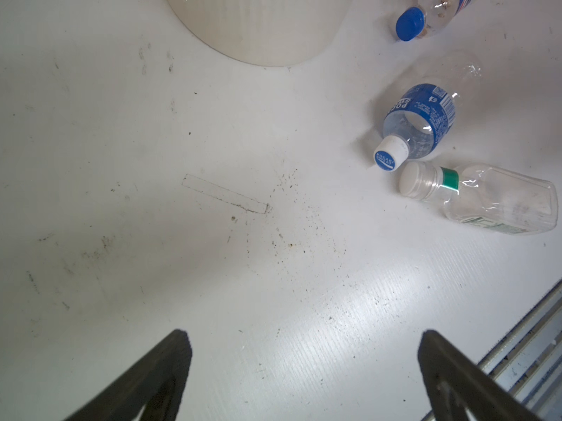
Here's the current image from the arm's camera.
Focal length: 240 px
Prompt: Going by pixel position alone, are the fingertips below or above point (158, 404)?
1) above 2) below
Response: 1)

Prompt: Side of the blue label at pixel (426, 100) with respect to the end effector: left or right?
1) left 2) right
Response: 2)

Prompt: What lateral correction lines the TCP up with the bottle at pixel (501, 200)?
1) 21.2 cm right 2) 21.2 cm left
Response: 1)

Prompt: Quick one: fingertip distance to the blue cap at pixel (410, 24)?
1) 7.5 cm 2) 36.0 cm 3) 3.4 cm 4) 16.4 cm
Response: 2)

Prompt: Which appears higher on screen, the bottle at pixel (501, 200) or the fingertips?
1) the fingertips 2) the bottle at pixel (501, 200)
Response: 2)

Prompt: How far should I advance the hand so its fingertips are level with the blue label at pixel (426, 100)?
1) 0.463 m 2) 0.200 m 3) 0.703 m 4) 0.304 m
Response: 2)

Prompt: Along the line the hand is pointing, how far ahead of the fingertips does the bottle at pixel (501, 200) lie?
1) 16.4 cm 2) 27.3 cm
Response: 1)

